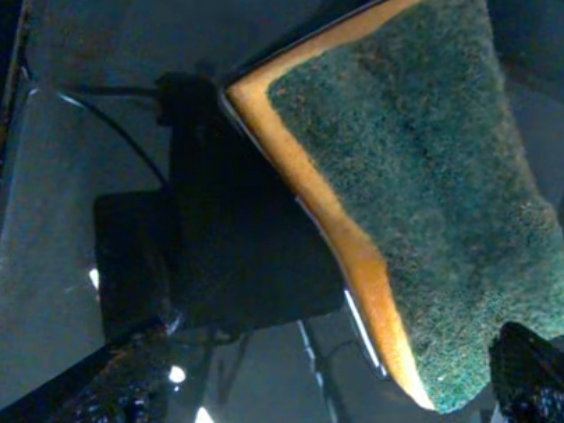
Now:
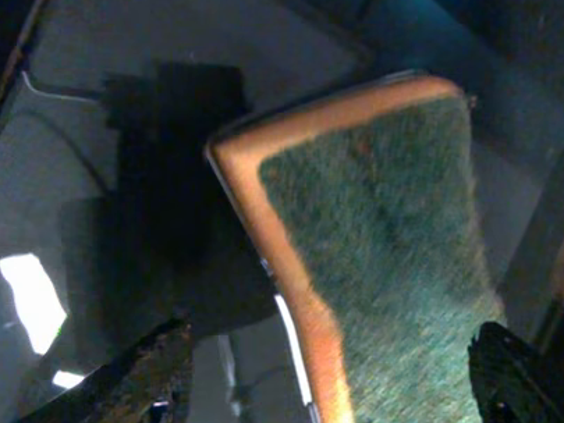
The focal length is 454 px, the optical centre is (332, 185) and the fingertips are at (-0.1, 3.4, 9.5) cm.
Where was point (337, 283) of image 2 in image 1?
[368, 203]
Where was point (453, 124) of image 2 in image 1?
[468, 16]
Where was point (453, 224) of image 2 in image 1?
[485, 128]
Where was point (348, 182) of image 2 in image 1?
[365, 96]
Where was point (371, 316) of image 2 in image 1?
[410, 235]
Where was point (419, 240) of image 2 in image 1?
[452, 149]
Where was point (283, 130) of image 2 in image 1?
[290, 53]
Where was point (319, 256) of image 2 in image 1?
[345, 175]
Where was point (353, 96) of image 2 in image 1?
[358, 13]
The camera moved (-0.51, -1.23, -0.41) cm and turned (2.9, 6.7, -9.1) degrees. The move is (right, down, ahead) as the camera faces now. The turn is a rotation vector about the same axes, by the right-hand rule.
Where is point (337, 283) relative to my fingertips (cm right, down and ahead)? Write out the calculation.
In image 1: (368, 203)
Lens distortion: small
With the camera's turn undone = (368, 203) rotated by (-2.9, -6.7, 9.1) degrees = (310, 227)
Shift in y = 227 - 283 = -56 px
Pixels from centre = 227 - 185 = 42 px
Depth = (focal length · move down - pixels from centre · move ahead) / shift = (454 · (-1.23) - 42 · (-0.41)) / (-56) = (-558.42 - (-17.22)) / (-56) = -541.2 / (-56) = 9.7 cm
Right of the camera = (x - centre x) · depth / focal length = (337 - 332) · 9.7 / 454 = 0.1 cm
Down from the camera = (y - centre y) · depth / focal length = (283 - 185) · 9.7 / 454 = 2.1 cm
Offset = (right, down, depth) - fingertips = (0.1, 2.1, 9.7) - (-0.1, 3.4, 9.5) = (0.2, -1.3, 0.2) cm
Would closing now pinch that exact spot? maybe
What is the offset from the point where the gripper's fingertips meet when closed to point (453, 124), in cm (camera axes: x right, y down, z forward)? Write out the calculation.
In image 1: (468, 16)
Lens distortion: small
With the camera's turn undone = (468, 16) rotated by (-2.9, -6.7, 9.1) degrees = (432, 65)
Shift in y = 65 - 124 = -59 px
Pixels from centre = 65 - 185 = -120 px
Depth = (focal length · move down - pixels from centre · move ahead) / shift = (454 · (-1.23) - (-120) · (-0.41)) / (-59) = (-558.42 - 49.2) / (-59) = -607.62 / (-59) = 10.3 cm
Right of the camera = (x - centre x) · depth / focal length = (453 - 332) · 10.3 / 454 = 2.7 cm
Down from the camera = (y - centre y) · depth / focal length = (124 - 185) · 10.3 / 454 = -1.4 cm
Offset = (right, down, depth) - fingertips = (2.7, -1.4, 10.3) - (-0.1, 3.4, 9.5) = (2.8, -4.8, 0.8) cm
Would closing now pinch that exact spot? no
